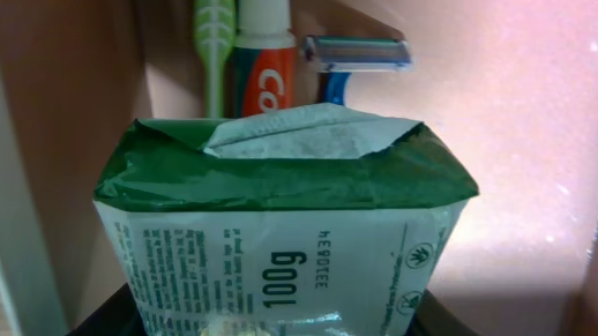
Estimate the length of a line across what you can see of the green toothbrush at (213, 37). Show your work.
Actual size ≈ 1.3 cm
Endpoints: (194, 37), (233, 37)
Size in pixels = 233 - 194 = 39 px
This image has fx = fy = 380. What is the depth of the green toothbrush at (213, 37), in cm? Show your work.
Depth = focal length * actual size / size in pixels = 380 * 1.3 / 39 = 12.7 cm
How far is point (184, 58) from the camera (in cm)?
14.0
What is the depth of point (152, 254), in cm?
5.3
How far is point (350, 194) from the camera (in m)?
0.051
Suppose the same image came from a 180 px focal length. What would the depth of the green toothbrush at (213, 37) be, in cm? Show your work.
Depth = focal length * actual size / size in pixels = 180 * 1.3 / 39 = 6.0 cm
